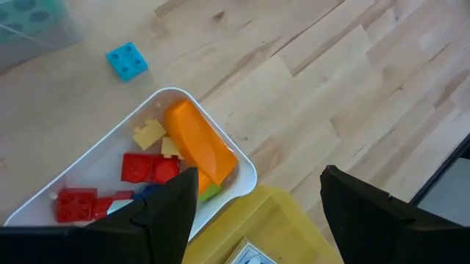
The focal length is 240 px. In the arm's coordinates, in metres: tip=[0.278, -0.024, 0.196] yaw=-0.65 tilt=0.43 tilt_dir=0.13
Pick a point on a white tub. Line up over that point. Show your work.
White tub: at (242, 165)
Spot straight below the gripper: (204, 146)
Offset right in the picture ≈ 0.045 m
Offset up in the picture ≈ -0.023 m
Picture right, in the arm's axes = (cos(yaw), sin(yaw)) = (cos(-0.65), sin(-0.65)) = (0.796, -0.605)
Picture up, in the arm's axes = (-sin(yaw), cos(yaw)) = (0.605, 0.796)
Move = offset right × picture right + offset up × picture up = 0.045 × (0.796, -0.605) + (-0.023) × (0.605, 0.796) = (0.022, -0.046) m
New position = tip + move = (0.278, -0.024) + (0.022, -0.046) = (0.300, -0.070) m
Length of the move = √(0.022² + (-0.046)²) = 0.051 m
Lined up before the move (within 0.02 m)? 0.051 ≥ 0.02, so no
